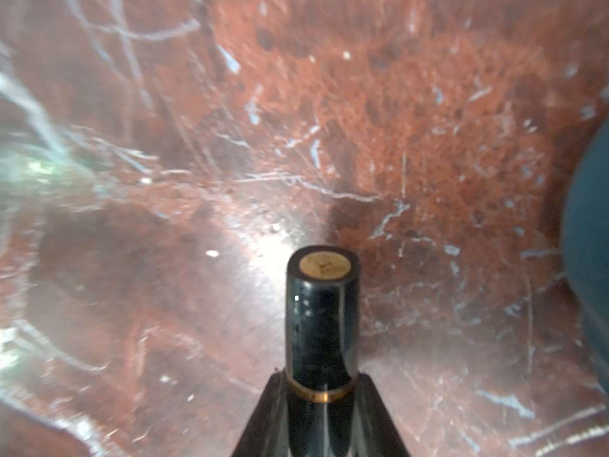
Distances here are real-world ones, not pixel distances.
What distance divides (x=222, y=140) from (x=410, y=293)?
0.241ft

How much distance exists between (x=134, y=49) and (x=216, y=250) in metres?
0.059

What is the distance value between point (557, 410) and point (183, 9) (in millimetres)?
165

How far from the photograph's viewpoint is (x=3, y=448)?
18.1cm

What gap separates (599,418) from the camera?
3.68 inches

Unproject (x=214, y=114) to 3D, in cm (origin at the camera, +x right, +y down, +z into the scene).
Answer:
(-2.6, -3.1, 8.4)

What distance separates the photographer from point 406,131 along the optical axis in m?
0.074

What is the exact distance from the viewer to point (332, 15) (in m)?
0.069

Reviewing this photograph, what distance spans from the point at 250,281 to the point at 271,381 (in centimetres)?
3.0

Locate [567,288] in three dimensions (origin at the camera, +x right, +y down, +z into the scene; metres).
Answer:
(0.077, 0.016, 0.080)

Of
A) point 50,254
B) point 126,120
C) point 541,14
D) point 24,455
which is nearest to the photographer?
point 541,14

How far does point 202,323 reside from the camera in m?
0.114

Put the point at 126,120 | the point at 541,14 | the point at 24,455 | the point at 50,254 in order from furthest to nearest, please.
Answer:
the point at 24,455 > the point at 50,254 > the point at 126,120 > the point at 541,14

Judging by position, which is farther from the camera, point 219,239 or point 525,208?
point 219,239

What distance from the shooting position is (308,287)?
0.215ft

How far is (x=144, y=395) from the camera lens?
0.137 metres

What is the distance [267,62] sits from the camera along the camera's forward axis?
7.6 cm

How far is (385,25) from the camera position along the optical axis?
6.7cm

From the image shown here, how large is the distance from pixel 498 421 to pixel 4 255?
0.200m

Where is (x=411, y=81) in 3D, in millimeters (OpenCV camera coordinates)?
(27, -35, 70)

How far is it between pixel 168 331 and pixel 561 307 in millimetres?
137

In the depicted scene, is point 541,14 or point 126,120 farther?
point 126,120

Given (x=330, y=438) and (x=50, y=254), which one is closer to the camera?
(x=330, y=438)
